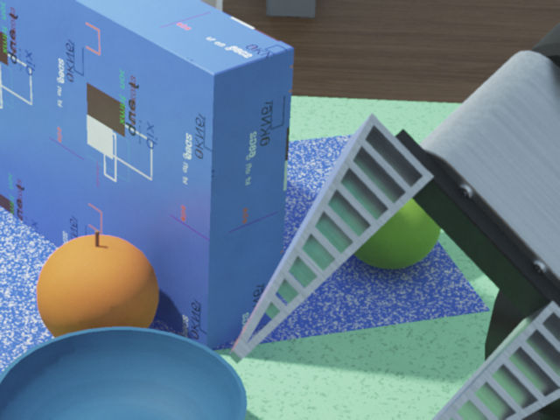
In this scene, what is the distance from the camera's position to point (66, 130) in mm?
1027

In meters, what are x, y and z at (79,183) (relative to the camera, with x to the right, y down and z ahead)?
(-0.126, -0.017, 1.036)

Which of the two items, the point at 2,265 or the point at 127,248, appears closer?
the point at 127,248

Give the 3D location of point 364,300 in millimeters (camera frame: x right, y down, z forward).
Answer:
(53, 57, 1043)

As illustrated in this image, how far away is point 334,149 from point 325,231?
69.3cm

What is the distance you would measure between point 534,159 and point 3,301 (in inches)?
21.70

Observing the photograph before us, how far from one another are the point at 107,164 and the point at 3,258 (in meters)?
0.11

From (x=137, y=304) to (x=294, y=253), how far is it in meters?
0.45

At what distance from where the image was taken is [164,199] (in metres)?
0.97

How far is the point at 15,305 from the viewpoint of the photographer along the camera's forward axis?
102.0 cm

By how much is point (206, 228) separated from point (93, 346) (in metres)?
0.09

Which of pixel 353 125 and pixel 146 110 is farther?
pixel 353 125

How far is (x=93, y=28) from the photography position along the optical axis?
96.9cm

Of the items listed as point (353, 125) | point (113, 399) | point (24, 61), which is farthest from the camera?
point (353, 125)

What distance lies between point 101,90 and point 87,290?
0.410ft

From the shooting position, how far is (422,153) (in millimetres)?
535

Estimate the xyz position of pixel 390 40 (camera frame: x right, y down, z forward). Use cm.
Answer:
(23.0, -35.1, 342.5)

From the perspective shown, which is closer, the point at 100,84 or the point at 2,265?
the point at 100,84

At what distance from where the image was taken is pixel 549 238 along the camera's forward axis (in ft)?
1.75

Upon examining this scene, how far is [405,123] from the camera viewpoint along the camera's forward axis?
1.26m

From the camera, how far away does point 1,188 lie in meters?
1.11

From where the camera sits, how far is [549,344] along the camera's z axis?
524 millimetres

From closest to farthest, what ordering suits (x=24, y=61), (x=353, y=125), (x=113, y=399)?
(x=113, y=399) < (x=24, y=61) < (x=353, y=125)
